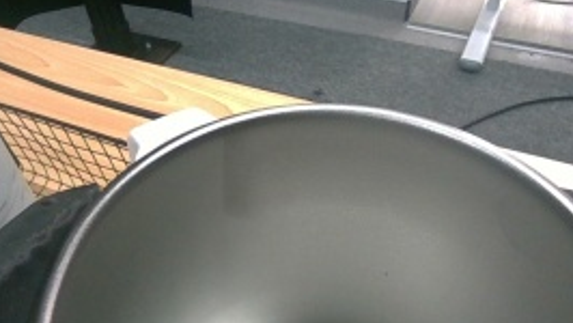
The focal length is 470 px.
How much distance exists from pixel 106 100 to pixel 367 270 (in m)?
0.37

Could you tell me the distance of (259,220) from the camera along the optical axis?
0.09 meters

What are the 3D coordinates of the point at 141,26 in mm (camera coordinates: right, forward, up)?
(-554, 1784, 511)

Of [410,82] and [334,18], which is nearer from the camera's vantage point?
[410,82]

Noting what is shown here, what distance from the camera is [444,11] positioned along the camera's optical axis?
1758 mm

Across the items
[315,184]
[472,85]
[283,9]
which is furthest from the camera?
[283,9]

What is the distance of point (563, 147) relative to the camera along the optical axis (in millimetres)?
1268

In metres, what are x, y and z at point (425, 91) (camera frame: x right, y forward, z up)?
(0.422, 1.446, 0.212)

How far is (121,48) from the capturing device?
5.073ft

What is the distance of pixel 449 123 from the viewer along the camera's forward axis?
134.8 centimetres

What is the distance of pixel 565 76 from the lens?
1474 millimetres

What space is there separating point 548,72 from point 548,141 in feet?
1.07

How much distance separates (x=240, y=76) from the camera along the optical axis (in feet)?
5.02

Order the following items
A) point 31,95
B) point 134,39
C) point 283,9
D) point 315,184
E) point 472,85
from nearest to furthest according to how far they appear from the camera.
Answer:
point 315,184 < point 31,95 < point 472,85 < point 134,39 < point 283,9

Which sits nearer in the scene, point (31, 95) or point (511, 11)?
point (31, 95)

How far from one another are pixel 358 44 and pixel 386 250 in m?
1.61

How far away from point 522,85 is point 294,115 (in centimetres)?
156.5

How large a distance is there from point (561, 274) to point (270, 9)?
6.095 feet

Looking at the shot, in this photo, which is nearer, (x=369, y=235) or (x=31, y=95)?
(x=369, y=235)

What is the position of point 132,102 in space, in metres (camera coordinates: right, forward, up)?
(-0.135, 0.409, 0.052)

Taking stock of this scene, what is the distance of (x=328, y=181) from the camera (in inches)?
3.54

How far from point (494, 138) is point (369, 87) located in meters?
0.40

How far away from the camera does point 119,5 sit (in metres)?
1.46
